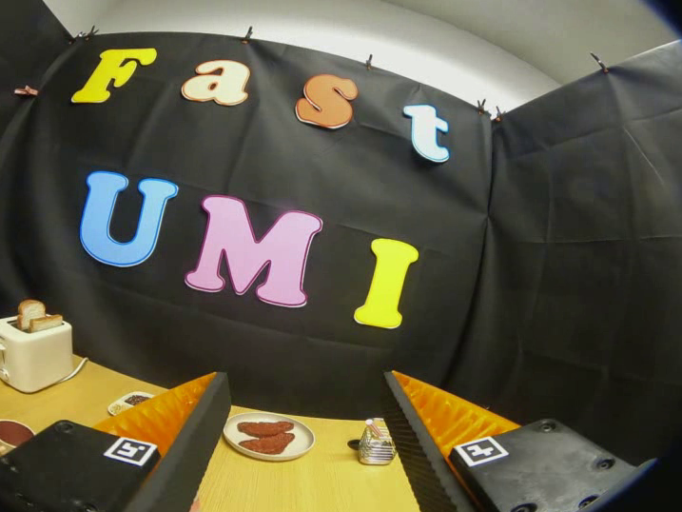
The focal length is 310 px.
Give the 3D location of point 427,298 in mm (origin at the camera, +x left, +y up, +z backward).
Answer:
(-258, -144, -894)

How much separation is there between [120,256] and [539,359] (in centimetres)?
119.7

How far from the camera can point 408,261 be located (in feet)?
2.921

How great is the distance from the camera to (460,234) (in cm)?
93.4

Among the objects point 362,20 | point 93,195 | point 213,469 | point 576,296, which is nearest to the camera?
point 213,469

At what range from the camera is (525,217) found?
2.756ft

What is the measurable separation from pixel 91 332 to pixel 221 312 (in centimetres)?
44.0

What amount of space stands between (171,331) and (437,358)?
78.4 centimetres

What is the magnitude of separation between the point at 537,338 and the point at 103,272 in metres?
1.232

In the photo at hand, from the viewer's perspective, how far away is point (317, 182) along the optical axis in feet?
2.823

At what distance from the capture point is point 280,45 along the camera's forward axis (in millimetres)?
890

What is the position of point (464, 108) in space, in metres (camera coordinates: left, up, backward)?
(-0.496, 0.650, -1.019)

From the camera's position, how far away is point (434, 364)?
0.885 m

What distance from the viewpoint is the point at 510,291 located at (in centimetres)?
82.7

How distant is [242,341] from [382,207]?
1.913 ft

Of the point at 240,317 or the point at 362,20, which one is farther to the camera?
the point at 362,20

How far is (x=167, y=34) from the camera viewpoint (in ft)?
2.601

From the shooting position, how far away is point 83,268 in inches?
27.41

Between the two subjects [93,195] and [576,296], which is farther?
[93,195]

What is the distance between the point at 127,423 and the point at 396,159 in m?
0.971

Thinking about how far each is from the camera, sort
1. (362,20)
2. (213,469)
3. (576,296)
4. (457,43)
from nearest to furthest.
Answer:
(213,469) → (576,296) → (362,20) → (457,43)

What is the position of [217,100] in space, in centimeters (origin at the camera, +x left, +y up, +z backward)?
(38.5, 57.2, -82.3)

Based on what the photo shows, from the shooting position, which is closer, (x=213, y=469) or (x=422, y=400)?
(x=422, y=400)
